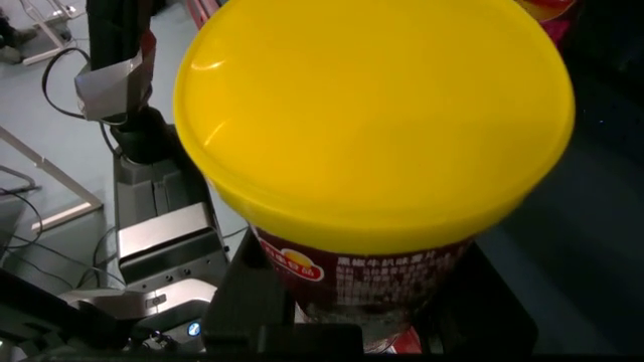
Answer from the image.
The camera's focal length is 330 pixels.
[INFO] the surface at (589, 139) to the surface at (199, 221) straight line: 54.6 cm.
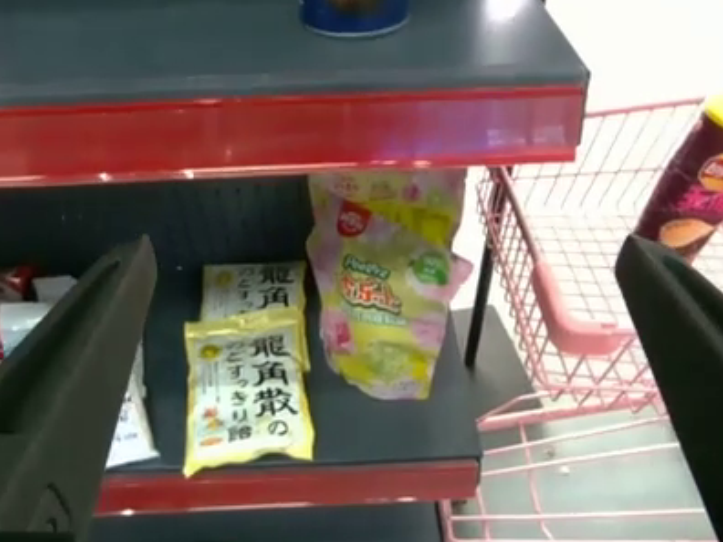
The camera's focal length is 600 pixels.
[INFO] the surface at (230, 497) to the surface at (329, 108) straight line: 43.0 cm.
